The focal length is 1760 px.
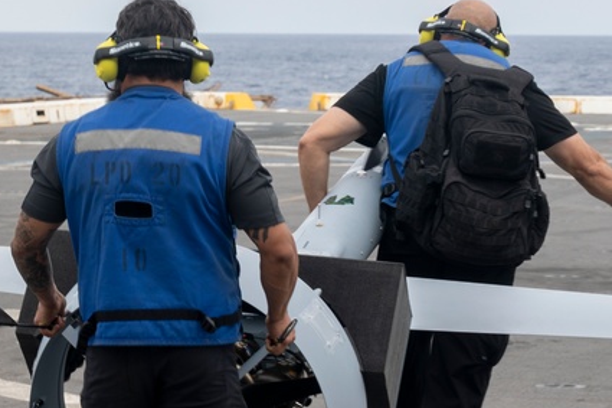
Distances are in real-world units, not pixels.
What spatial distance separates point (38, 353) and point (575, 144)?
2.14 m

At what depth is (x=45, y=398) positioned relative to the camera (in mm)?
5878

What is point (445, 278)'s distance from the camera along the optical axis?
6534 mm

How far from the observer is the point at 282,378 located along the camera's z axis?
5.99 m

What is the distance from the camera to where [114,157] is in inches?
206

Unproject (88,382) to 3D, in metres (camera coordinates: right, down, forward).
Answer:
(-0.66, 0.55, 5.41)

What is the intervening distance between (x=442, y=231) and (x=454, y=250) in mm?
79

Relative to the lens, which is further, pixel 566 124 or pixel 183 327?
pixel 566 124

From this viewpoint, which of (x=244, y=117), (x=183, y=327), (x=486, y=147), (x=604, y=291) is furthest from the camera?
(x=244, y=117)

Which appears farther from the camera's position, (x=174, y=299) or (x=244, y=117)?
(x=244, y=117)

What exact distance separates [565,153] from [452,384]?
3.13 ft

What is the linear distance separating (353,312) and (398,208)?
790mm

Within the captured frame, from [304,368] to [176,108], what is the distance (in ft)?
3.90

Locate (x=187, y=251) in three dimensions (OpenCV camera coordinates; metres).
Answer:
(-0.35, 0.14, 5.26)

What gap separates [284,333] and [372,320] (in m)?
0.42

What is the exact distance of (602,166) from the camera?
6.64m

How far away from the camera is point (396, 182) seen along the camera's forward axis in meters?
6.61

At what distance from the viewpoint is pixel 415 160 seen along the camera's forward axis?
21.0ft

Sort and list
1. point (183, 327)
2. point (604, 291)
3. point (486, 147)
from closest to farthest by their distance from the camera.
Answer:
point (183, 327) < point (486, 147) < point (604, 291)

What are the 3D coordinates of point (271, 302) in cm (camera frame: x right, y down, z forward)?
(-10, 30, 537)

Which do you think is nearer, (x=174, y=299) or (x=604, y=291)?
(x=174, y=299)

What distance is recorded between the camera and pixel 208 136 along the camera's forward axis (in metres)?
5.25

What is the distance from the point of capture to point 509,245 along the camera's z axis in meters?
6.33
